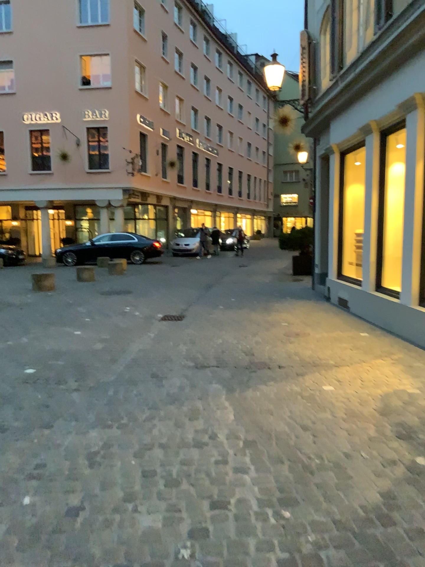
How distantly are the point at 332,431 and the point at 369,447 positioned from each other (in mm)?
273

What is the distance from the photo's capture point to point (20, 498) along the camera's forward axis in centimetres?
229

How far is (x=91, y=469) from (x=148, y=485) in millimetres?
379

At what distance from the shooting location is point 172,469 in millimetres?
2539

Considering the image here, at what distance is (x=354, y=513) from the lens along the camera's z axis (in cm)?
210

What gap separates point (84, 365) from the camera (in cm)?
464

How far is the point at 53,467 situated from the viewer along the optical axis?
8.55 feet

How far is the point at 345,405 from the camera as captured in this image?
3.40 m

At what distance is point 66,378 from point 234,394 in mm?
1585

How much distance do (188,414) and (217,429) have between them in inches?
13.8

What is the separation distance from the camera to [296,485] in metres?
2.35

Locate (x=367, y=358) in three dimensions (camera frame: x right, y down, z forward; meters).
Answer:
(1.53, 0.80, 4.61)

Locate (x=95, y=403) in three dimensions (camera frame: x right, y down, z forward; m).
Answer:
(-0.90, 0.97, 3.62)

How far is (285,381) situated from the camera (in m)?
4.00

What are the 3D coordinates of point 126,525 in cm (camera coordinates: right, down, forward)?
(-38, 109, 207)

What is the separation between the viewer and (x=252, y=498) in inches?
88.4
